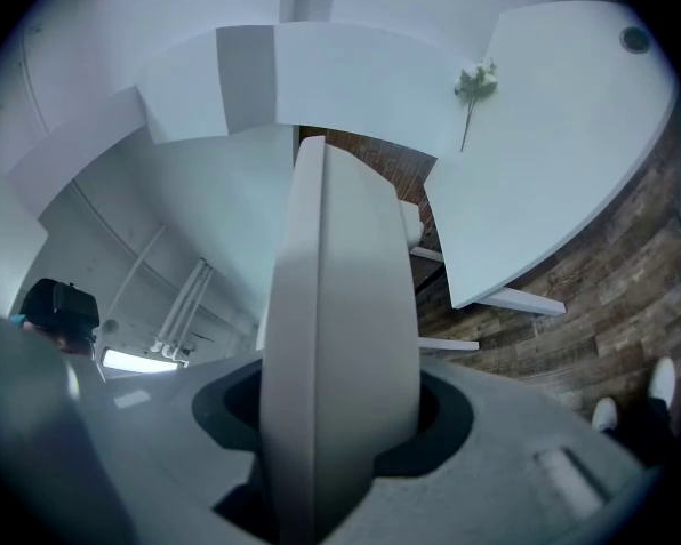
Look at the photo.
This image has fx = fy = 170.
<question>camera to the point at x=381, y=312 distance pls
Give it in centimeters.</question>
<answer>~7.2 cm</answer>
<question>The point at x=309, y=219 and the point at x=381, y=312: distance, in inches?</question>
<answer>~2.0 in</answer>
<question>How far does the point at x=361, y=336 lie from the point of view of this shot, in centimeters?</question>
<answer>~6.6 cm</answer>
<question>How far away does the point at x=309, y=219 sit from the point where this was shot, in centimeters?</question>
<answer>~7.6 cm</answer>
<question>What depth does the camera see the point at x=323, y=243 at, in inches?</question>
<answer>~2.9 in</answer>
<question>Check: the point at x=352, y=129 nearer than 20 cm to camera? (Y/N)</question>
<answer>N</answer>
